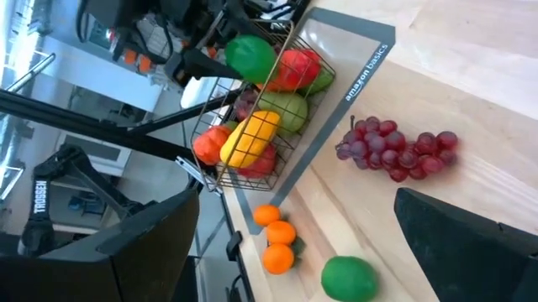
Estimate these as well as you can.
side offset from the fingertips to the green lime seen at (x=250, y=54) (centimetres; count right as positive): -3.8
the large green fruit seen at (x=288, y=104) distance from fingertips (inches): 13.4
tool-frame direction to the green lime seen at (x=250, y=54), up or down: up
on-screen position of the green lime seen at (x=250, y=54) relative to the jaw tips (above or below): above
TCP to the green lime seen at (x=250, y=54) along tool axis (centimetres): 31.1
